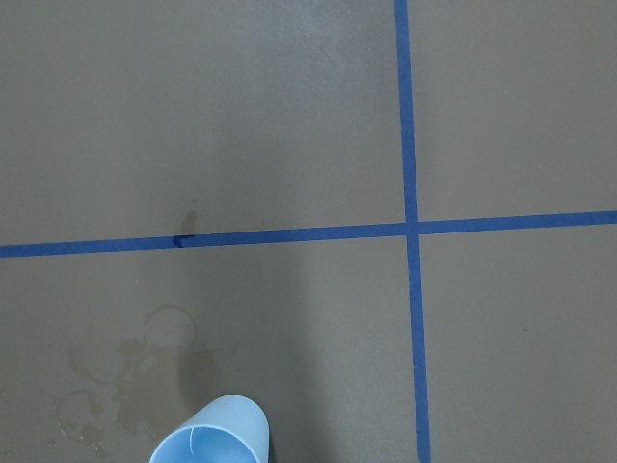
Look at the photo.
Tell me the distance from the viewpoint to point column 1, row 296. (Unit: centimetres) Leave out the unit.
37.2

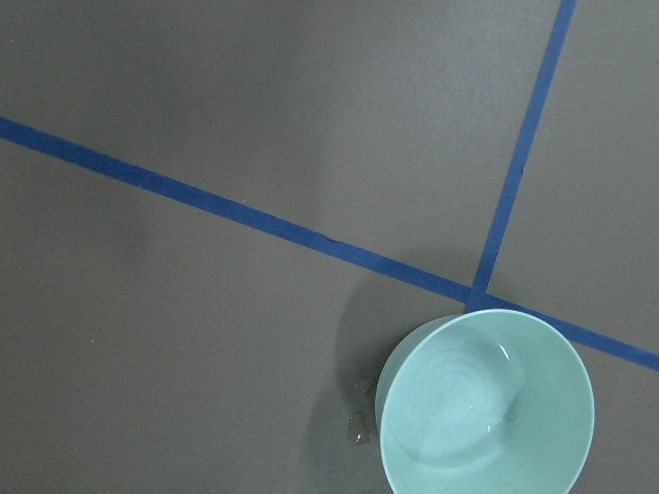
Tell me the distance from the viewpoint to point column 331, row 121. (Unit: centimetres) Leave out the unit.
26.7

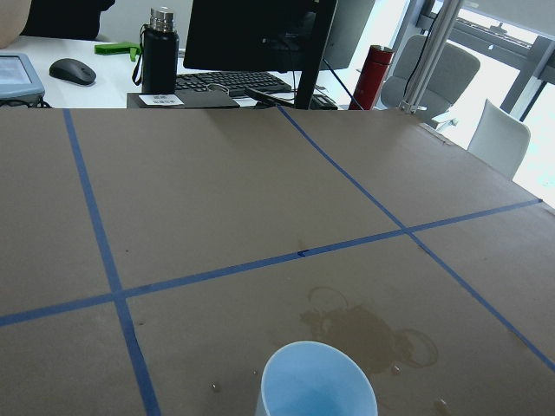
Tell me the distance from the viewpoint to point column 506, row 251. (Unit: centimetres) Leave out the unit.
60.4

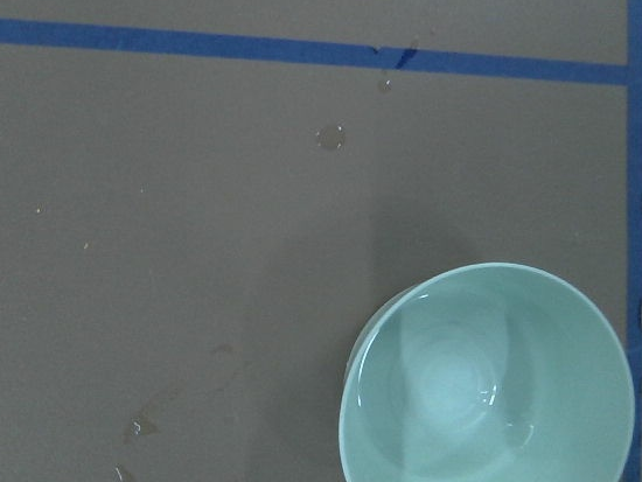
Tell me the distance from the viewpoint to point column 173, row 28. (Unit: centimetres) Leave out the unit.
22.9

